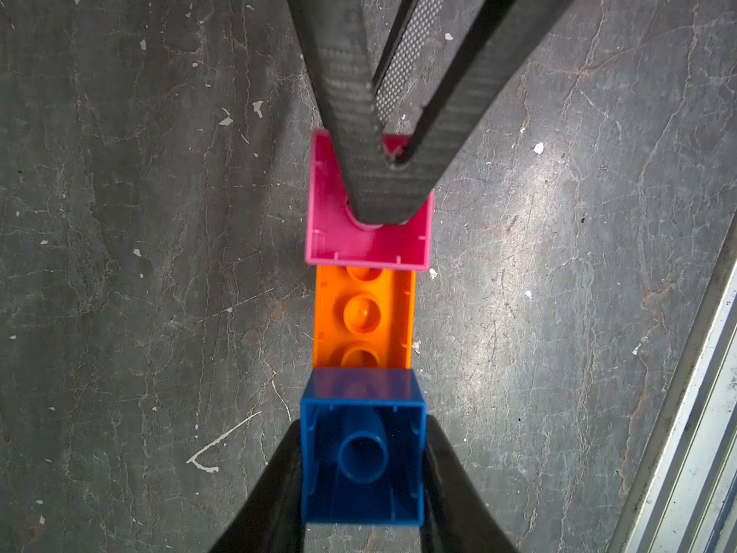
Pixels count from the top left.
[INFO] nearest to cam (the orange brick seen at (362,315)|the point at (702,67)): the orange brick seen at (362,315)
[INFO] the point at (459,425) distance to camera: 0.241 metres
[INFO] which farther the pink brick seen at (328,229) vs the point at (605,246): the point at (605,246)
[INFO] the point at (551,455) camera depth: 0.244 metres
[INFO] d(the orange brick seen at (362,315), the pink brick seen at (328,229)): 0.029 metres
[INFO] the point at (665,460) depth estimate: 0.245 metres
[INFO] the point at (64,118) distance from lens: 0.214 metres
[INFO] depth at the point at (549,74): 0.216 metres
